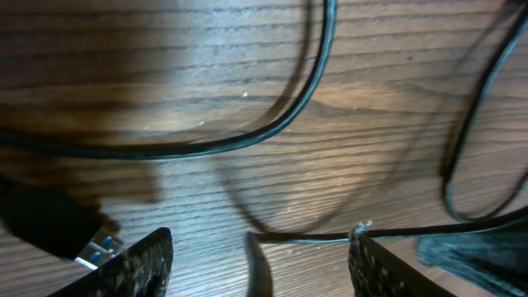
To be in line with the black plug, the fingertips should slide 0.073 meters left.
